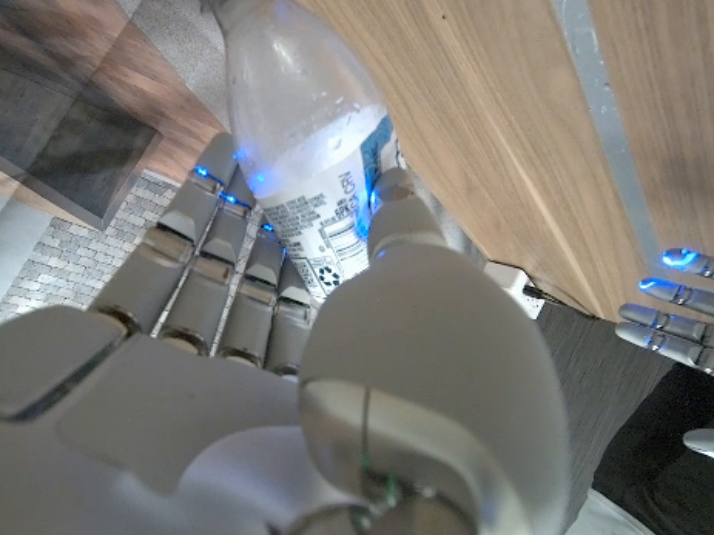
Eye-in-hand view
> Tell me if pixel (495, 76) is nearer to the camera than 80 centimetres.
yep
> Distance, pixel (523, 13) to pixel (548, 250)? A rough figure will do. Write numbers in words.
forty centimetres
> Please report the distance between the lens and pixel (548, 250). A rough figure will do. Write numbers in words.
sixty-one centimetres
> Find which of pixel (50, 224) and pixel (529, 296) lies farther from the camera.
pixel (529, 296)
> Looking at this photo, what's the depth of pixel (523, 13)? A rough figure will do. Write numbers in words.
twenty-nine centimetres
> What distance is pixel (360, 51) from the camera at? A rough figure will do. Write numbers in words.
forty centimetres
> In this picture, how far from the camera is pixel (16, 295)? A rough figure will do. Write numbers in words.
thirty centimetres
> How much distance lies between pixel (360, 51) and pixel (50, 224), point to point? A rough figure will do. Write numbers in words.
thirty-eight centimetres
